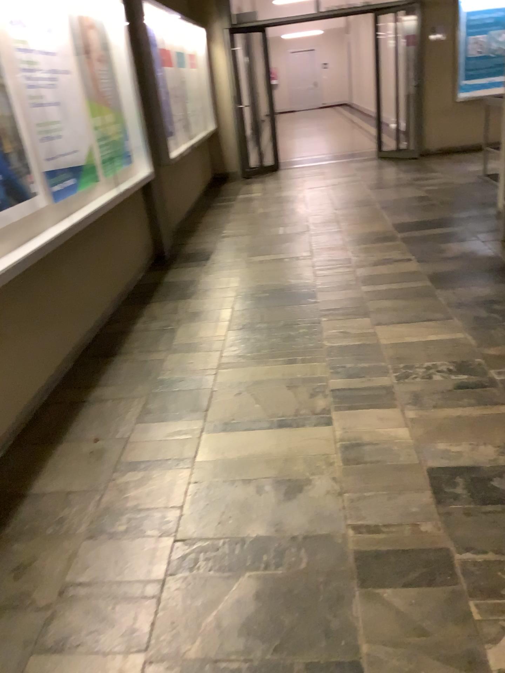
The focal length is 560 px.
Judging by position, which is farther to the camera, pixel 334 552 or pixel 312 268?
pixel 312 268

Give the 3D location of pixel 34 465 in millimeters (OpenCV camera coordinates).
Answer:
(-930, 583, 2385)

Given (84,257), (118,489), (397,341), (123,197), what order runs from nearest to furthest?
1. (118,489)
2. (397,341)
3. (84,257)
4. (123,197)

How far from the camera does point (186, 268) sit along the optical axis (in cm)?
478

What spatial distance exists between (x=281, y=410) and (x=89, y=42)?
2785mm

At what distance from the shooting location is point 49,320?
9.74ft

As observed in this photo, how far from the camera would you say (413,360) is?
2859 millimetres

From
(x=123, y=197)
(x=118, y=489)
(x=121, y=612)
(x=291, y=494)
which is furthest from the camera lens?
(x=123, y=197)

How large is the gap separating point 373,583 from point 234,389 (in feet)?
4.34

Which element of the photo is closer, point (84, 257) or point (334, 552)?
point (334, 552)

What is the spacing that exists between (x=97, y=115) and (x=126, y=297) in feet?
4.23

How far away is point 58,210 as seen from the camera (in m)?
3.07

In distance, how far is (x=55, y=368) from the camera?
296 centimetres

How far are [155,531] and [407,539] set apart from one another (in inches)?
33.5

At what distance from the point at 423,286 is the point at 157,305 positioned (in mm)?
1877

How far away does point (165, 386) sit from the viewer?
2.91m

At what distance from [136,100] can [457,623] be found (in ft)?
14.7

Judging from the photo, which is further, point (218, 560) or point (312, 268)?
point (312, 268)

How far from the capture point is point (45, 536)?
6.49 ft

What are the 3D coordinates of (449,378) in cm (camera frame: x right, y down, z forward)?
(95, 24, 265)

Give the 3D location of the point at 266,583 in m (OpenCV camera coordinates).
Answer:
(0.04, 0.77, 1.69)

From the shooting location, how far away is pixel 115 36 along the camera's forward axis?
428 centimetres

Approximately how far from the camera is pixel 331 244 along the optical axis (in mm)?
4902
